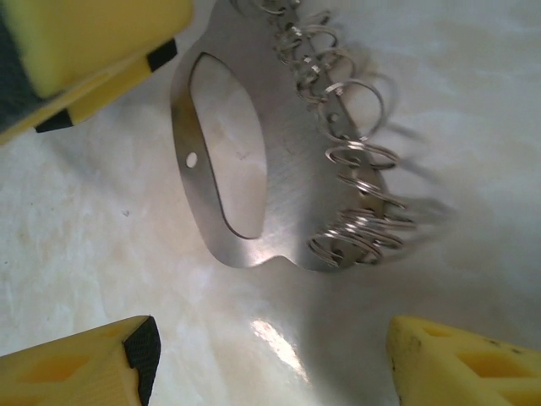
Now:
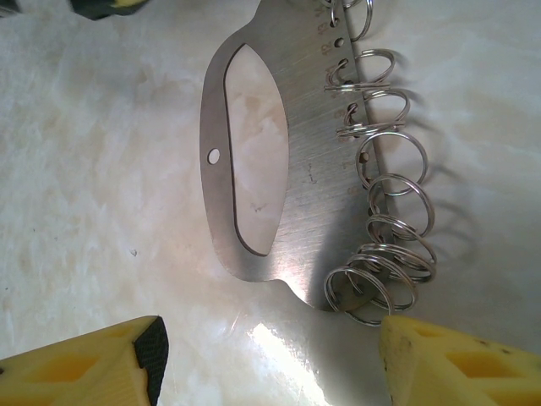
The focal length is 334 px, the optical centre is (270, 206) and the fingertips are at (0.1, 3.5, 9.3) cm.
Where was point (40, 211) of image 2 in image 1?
[36, 184]
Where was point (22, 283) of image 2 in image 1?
[20, 256]
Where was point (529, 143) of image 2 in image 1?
[498, 65]
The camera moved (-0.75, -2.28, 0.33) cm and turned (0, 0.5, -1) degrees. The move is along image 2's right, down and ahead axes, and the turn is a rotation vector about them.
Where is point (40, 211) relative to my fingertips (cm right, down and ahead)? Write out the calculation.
Same point in image 1: (36, 184)
Lens distortion: small
Corrected for the turn = (36, 184) rotated by (0, -0.5, 1) degrees = (32, 180)
Shift in y = 180 - 211 = -31 px
Pixels from centre = 180 - 206 = -26 px
Depth = (focal length * move down - pixels from centre * move ahead) / shift = (334 * (-2.28) - (-26) * 0.33) / (-31) = (-761.52 - (-8.58)) / (-31) = -752.94 / (-31) = 24.3 cm
Right of the camera: about -17.0 cm
Down from the camera: about 0.3 cm
Offset = (right, down, depth) - fingertips = (-17.0, 0.3, 24.3) - (0.1, 3.5, 9.3) = (-17.1, -3.2, 15.0) cm
Between the fingers? no
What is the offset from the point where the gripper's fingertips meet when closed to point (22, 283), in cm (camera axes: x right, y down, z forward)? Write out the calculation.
Same point in image 1: (20, 256)
Lens distortion: small
Corrected for the turn = (20, 256) rotated by (0, -0.5, 1) degrees = (15, 252)
Shift in y = 252 - 283 = -31 px
Pixels from centre = 252 - 206 = 46 px
Depth = (focal length * move down - pixels from centre * move ahead) / shift = (334 * (-2.28) - 46 * 0.33) / (-31) = (-761.52 - 15.18) / (-31) = -776.7 / (-31) = 25.1 cm
Right of the camera: about -19.0 cm
Down from the camera: about 5.9 cm
Offset = (right, down, depth) - fingertips = (-19.0, 5.9, 25.1) - (0.1, 3.5, 9.3) = (-19.1, 2.4, 15.8) cm
Between the fingers? no
